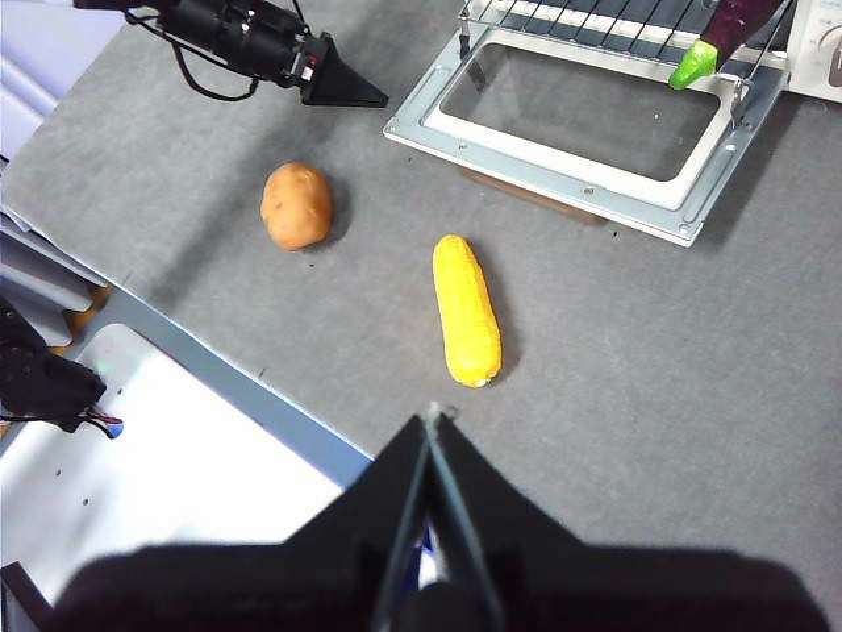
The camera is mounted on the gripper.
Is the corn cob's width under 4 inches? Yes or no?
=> Yes.
